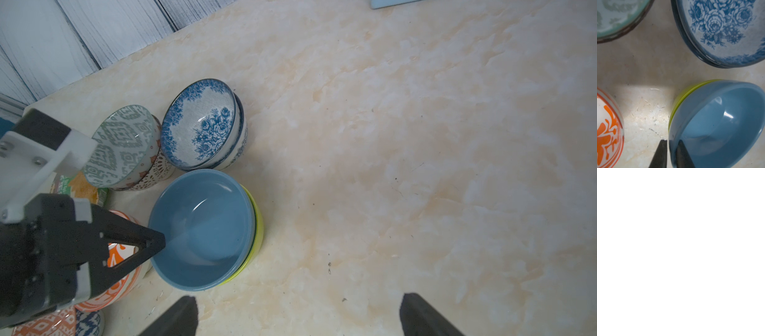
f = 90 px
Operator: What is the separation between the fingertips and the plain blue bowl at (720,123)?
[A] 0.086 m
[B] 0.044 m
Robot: [A]
